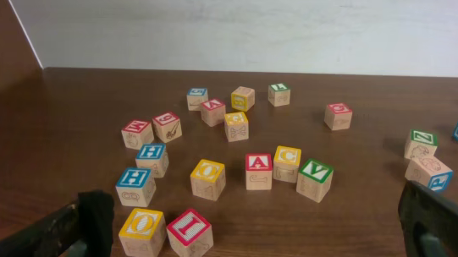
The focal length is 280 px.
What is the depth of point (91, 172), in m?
0.354
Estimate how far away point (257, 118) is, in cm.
46.1
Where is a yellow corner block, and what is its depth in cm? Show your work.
Pixel: (140, 224)
Edges: (138, 239), (143, 209)
Apparent span = sqrt((143 - 138)^2 + (239 - 209)^2) = 30 px
True span: about 2.9 cm
Depth = focal length * true span / apparent span = 280 * 2.9 / 30 = 27.1 cm
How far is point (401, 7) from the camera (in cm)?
53.3
